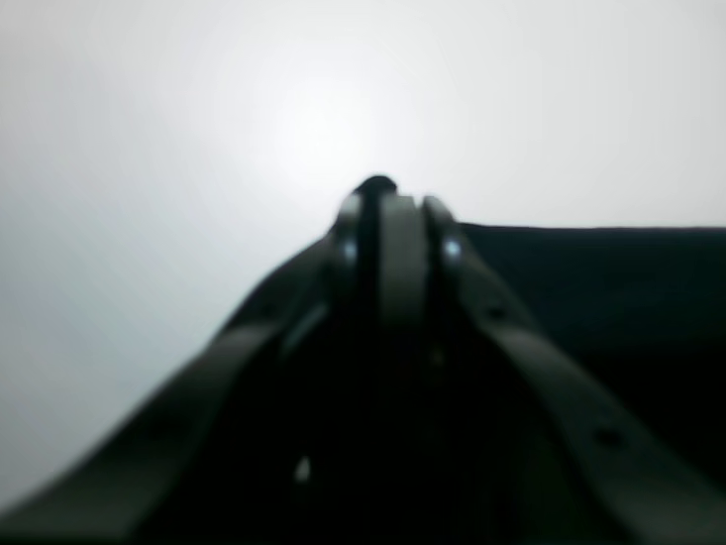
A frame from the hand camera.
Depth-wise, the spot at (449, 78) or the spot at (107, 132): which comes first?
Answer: The spot at (107, 132).
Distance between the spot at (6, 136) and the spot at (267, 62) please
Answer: 0.111 meters.
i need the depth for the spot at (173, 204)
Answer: 0.223 meters.
